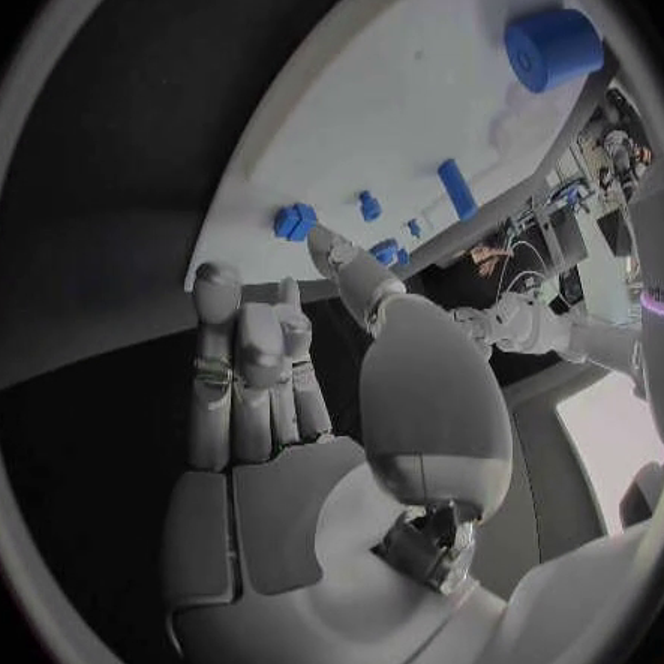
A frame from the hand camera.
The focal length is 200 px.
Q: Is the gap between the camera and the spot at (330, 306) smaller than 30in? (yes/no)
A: no
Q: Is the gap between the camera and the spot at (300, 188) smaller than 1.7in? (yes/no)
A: no
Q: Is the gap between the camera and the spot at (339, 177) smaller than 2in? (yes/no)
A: no
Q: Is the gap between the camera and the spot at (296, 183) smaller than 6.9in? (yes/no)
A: yes
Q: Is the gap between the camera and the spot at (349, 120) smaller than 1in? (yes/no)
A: no
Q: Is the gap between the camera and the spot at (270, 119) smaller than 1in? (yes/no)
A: no
